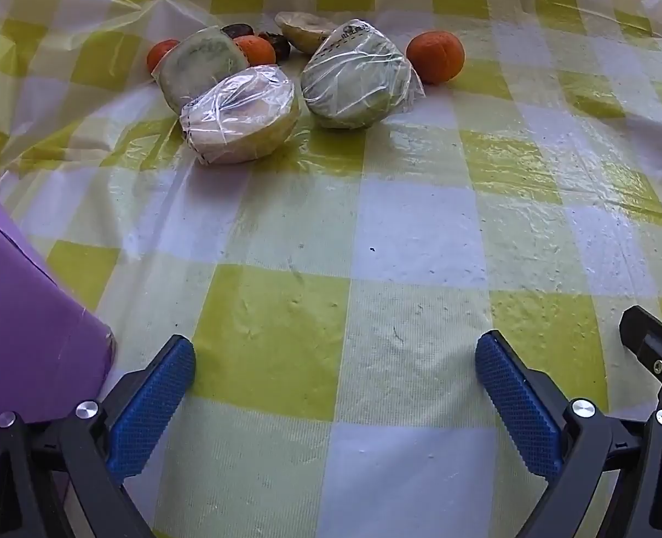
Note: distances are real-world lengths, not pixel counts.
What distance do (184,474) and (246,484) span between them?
0.023 meters

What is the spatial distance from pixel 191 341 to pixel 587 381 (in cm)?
15.9

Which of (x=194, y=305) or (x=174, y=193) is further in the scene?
(x=174, y=193)

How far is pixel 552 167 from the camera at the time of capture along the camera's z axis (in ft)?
0.552

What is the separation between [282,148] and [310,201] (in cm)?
4.5

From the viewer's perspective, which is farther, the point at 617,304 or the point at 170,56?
the point at 170,56

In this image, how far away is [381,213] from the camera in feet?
0.494

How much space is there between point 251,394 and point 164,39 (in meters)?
0.313

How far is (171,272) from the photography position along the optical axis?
0.136m

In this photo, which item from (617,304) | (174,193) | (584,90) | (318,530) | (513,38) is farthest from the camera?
(513,38)

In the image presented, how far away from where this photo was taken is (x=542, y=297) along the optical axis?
125mm

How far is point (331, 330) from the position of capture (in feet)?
0.401

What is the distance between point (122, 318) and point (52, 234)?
0.092 meters

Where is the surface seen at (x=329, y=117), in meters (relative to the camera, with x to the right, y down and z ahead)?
(-0.001, -0.081, 0.170)

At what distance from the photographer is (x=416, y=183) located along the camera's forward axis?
0.527ft

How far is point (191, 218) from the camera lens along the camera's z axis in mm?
152

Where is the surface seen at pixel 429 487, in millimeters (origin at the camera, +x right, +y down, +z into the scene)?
(31, 72, 91)

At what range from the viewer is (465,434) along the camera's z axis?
99mm

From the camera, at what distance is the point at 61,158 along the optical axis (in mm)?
186

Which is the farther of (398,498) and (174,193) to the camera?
(174,193)

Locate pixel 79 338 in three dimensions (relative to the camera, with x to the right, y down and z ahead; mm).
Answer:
(-90, 27, 95)

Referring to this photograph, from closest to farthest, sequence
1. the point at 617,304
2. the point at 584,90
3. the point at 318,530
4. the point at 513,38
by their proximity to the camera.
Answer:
1. the point at 318,530
2. the point at 617,304
3. the point at 584,90
4. the point at 513,38

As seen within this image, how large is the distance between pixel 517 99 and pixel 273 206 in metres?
0.207
